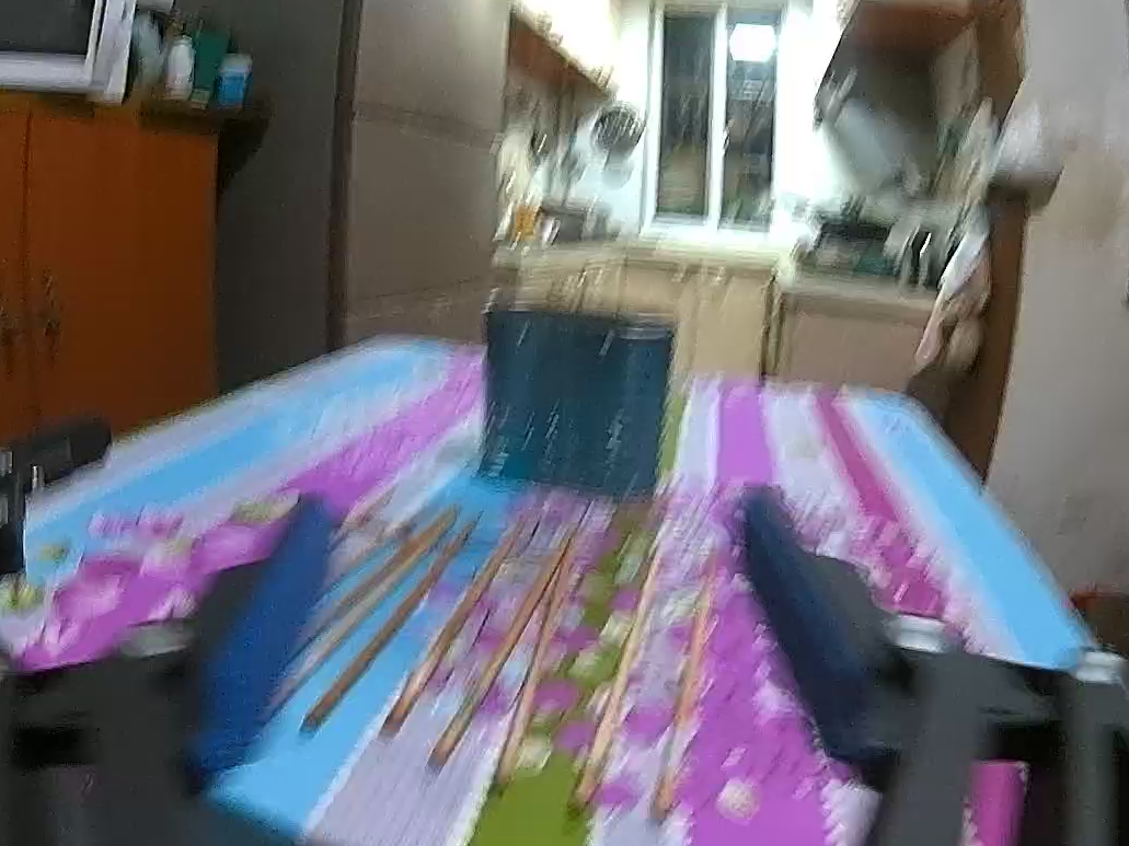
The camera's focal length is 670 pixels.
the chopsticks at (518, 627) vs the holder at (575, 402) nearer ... chopsticks
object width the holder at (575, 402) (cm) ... 14.1
